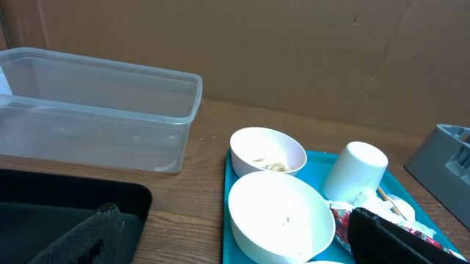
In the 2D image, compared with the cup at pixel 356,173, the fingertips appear lower.
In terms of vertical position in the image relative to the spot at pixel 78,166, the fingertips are further down.
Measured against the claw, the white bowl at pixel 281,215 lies right.
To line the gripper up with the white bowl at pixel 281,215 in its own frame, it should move 6 cm to the right and 16 cm down.
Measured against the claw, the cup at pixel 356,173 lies right.
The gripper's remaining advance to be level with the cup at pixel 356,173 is 20 cm.
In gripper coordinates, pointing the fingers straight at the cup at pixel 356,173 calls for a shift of 17 cm to the right and 12 cm down.
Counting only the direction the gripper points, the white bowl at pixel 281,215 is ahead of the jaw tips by 16 cm.
